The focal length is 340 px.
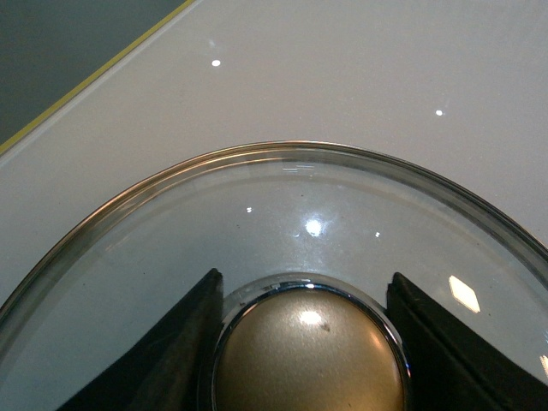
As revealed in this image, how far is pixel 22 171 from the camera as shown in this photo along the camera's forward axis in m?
0.195

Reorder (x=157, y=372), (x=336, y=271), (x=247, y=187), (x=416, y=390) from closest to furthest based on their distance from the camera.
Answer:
(x=157, y=372), (x=416, y=390), (x=336, y=271), (x=247, y=187)

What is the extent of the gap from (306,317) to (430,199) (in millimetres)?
121

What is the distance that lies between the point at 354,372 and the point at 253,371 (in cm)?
2.1

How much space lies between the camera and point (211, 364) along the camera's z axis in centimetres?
7.4

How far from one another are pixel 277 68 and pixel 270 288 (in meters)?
0.201

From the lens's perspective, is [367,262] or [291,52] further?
[291,52]

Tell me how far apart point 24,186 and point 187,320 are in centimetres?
16.9

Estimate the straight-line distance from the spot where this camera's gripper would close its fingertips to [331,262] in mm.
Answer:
58

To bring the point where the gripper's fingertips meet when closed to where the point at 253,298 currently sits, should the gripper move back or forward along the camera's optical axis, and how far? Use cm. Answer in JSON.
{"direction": "back", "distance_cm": 2.2}

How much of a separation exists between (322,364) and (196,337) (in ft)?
0.090

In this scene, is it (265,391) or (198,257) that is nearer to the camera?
(265,391)

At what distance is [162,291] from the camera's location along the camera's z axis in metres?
0.150

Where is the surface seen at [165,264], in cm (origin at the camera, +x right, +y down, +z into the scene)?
(-4.9, 2.4, 15.7)

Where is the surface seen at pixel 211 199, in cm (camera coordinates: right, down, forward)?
(-3.2, -0.6, 17.4)

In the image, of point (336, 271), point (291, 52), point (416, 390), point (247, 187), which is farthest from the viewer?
point (291, 52)

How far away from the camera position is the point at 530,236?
0.144m

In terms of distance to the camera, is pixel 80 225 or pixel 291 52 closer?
pixel 80 225

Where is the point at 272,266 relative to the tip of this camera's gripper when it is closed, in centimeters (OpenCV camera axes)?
(-0.9, 0.4, 5.4)

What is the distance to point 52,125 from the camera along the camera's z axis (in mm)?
217

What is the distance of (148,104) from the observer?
0.222 meters

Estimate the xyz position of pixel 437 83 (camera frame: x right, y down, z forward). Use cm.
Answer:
(11.1, -8.7, 23.1)

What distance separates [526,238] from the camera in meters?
0.144

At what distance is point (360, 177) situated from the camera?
179 mm

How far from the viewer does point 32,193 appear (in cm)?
18.4

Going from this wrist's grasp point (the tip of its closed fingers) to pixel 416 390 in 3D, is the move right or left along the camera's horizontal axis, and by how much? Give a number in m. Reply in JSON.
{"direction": "right", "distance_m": 0.026}
